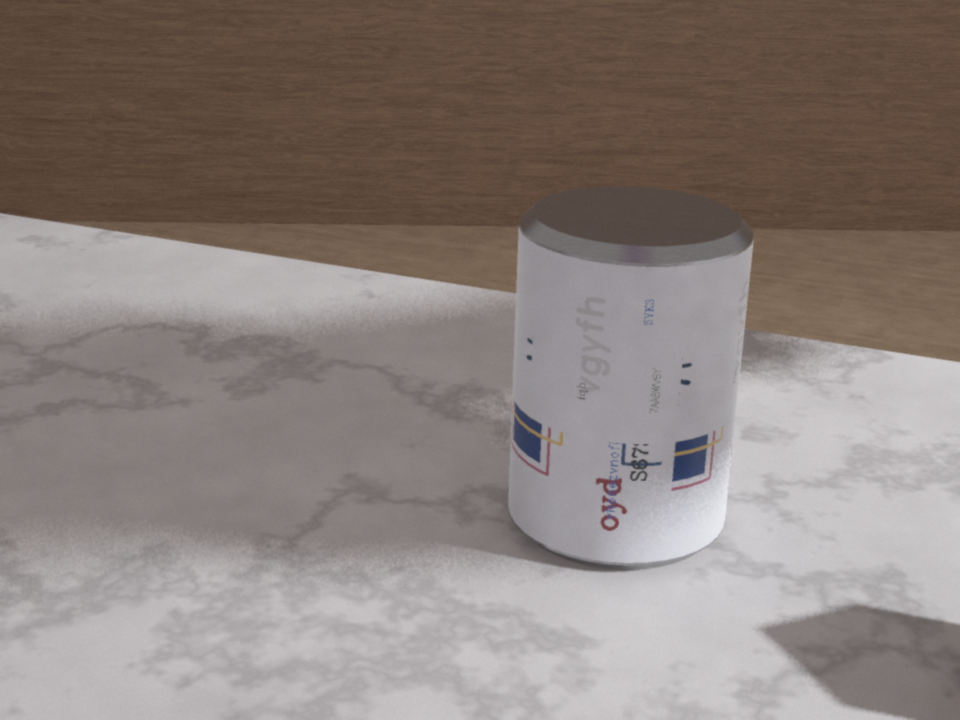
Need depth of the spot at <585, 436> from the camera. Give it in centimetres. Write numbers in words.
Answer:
Forty-five centimetres
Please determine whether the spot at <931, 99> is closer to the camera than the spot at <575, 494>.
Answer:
No
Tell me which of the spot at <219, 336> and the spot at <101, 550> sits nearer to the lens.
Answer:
The spot at <101, 550>
